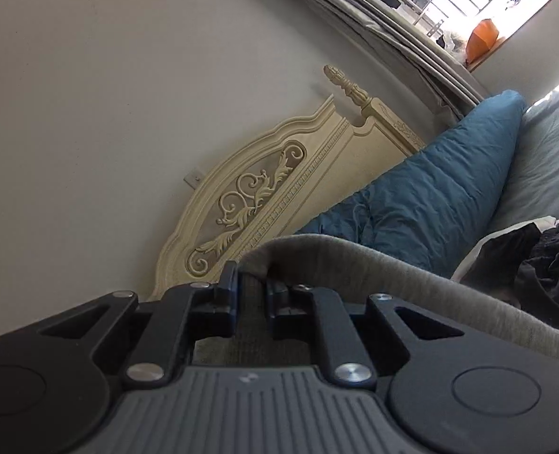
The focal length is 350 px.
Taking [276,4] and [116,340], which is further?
[276,4]

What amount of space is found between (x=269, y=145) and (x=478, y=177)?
860 millimetres

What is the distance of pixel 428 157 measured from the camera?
122.6 cm

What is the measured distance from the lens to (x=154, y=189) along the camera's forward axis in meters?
1.437

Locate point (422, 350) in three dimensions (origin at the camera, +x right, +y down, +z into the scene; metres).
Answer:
(0.030, 0.026, 0.067)

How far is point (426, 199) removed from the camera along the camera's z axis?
1053 mm

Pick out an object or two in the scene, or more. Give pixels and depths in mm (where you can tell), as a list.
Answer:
- grey garment (408, 297)
- duvet (431, 198): 1045 mm

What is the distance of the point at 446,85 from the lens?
65.55 inches

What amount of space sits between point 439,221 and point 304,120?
33.63 inches

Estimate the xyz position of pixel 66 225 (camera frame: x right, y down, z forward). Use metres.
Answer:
(-0.866, 0.009, 1.257)

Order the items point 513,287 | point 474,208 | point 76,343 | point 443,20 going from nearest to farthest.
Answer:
point 76,343
point 513,287
point 474,208
point 443,20

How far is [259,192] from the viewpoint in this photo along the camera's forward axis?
56.07 inches

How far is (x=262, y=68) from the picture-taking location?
1.807 metres

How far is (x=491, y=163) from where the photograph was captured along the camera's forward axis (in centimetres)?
100.5

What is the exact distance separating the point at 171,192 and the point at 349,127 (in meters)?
0.902

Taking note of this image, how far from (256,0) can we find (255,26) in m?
0.288

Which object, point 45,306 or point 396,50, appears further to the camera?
point 396,50

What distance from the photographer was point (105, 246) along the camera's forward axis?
1.300 meters
